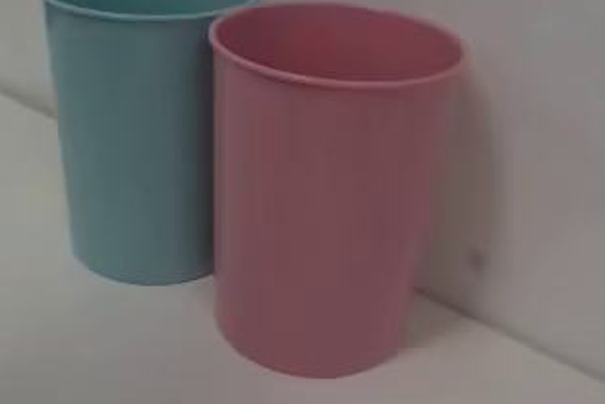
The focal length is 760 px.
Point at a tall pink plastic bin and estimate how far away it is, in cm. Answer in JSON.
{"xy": [327, 157], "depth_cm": 44.2}
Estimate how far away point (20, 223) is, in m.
0.69
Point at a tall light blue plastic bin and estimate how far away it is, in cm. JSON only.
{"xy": [130, 66], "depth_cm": 51.5}
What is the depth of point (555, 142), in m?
0.51
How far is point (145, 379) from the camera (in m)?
0.53
